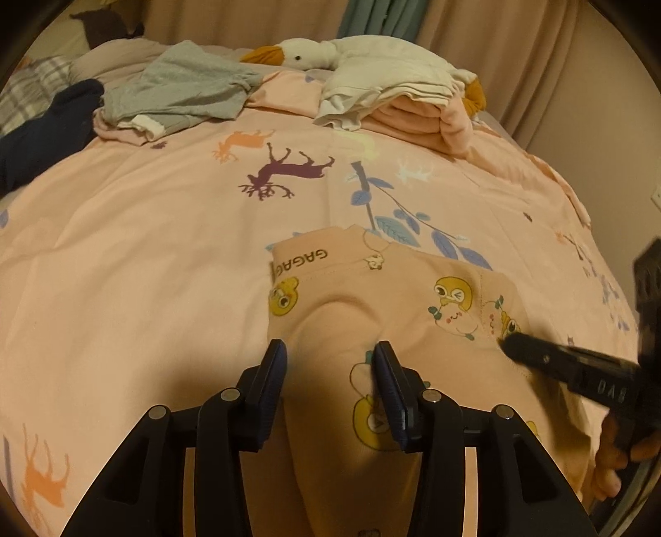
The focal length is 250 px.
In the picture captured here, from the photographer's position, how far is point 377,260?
14.4 cm

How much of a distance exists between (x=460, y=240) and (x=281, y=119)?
1.090 feet

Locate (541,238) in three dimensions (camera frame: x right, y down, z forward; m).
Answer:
(0.338, -0.074, 0.299)

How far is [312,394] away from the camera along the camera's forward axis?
9.8 centimetres

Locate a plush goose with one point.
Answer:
[322, 54]

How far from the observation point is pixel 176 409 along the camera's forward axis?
91mm

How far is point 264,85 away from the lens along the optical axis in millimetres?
363

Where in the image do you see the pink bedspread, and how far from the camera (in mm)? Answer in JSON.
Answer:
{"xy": [145, 248], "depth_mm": 145}

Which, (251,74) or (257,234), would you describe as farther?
(251,74)

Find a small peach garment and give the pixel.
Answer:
(393, 314)

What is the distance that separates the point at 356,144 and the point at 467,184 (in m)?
0.179

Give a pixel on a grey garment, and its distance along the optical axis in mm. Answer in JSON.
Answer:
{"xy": [182, 91], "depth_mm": 281}

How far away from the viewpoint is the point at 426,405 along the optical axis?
0.071 m

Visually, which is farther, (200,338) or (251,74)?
(251,74)

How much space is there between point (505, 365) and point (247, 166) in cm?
27.4

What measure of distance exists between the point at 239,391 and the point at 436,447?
0.063m

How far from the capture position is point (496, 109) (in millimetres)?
899

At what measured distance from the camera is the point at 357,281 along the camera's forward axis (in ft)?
0.429

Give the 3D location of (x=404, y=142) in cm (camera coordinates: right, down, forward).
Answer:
(12.8, -24.3, 37.8)

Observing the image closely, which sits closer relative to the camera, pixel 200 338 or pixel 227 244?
pixel 200 338

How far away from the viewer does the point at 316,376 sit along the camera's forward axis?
10.0 cm
